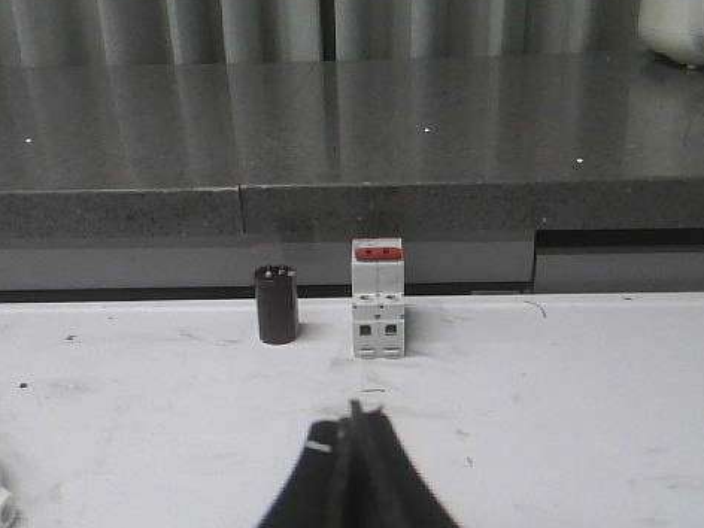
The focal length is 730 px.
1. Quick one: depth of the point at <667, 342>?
The point at <667, 342> sits about 0.513 metres away.
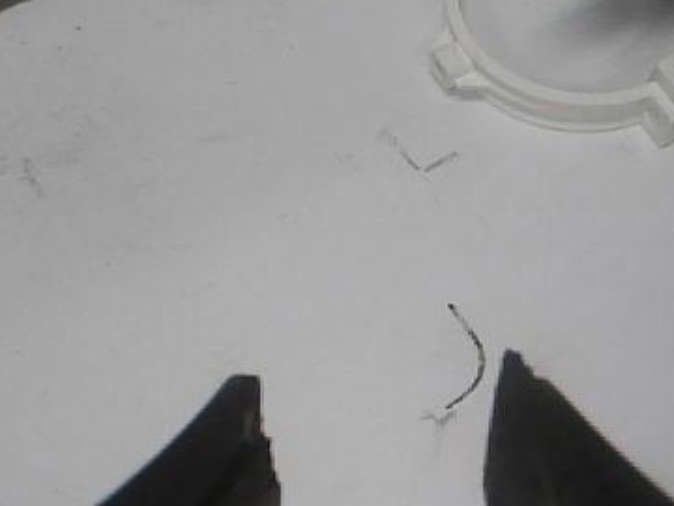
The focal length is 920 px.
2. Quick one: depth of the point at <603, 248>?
The point at <603, 248> sits about 0.363 metres away.
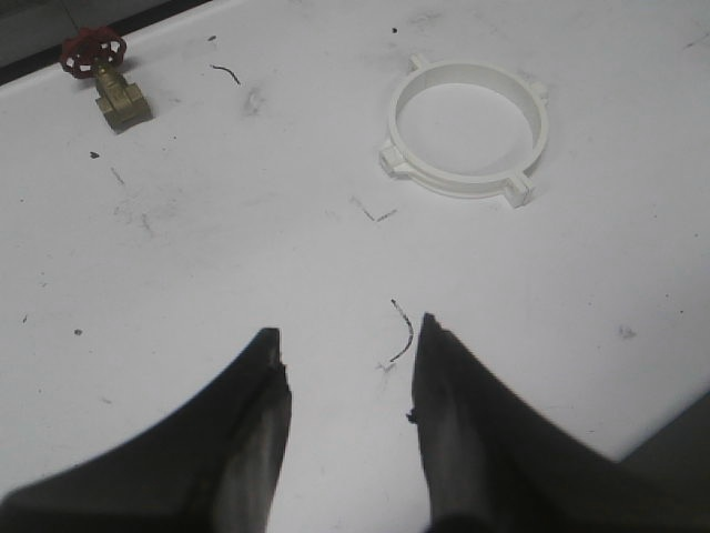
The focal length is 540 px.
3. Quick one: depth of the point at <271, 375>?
The point at <271, 375> sits about 0.101 metres away.
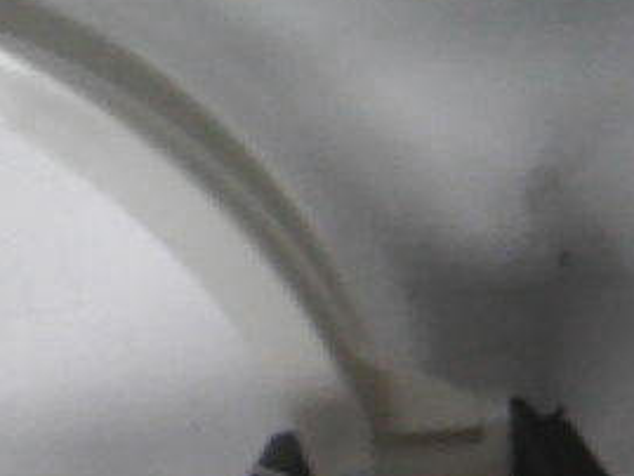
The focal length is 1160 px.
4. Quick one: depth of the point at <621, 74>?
The point at <621, 74> sits about 0.125 metres away.
